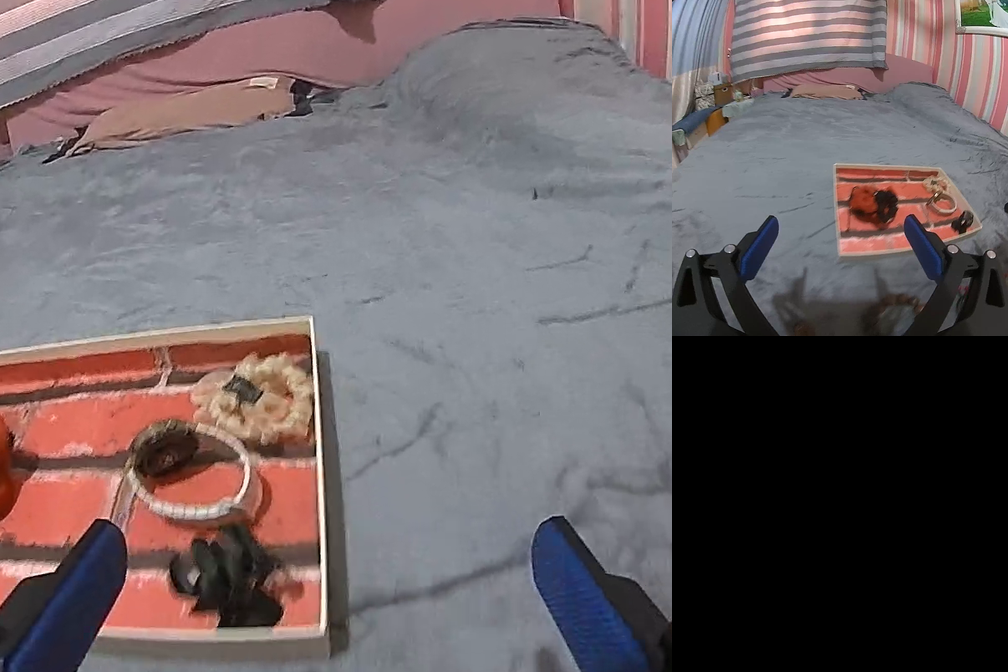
Seen from the camera, the point at <406, 0> lies at a depth of 1.446 m.
Seen from the camera, the point at <554, 457> lies at a depth of 0.285 m.
Seen from the camera, the point at <376, 397> lies at a depth of 0.355 m.
